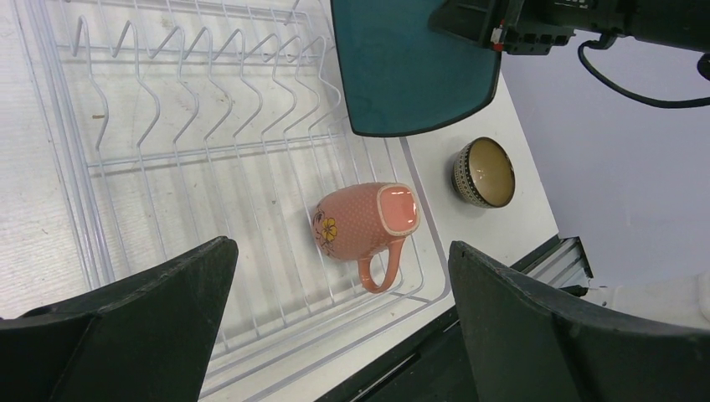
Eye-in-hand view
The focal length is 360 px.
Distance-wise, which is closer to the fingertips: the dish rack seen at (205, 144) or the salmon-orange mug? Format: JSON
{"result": "salmon-orange mug"}
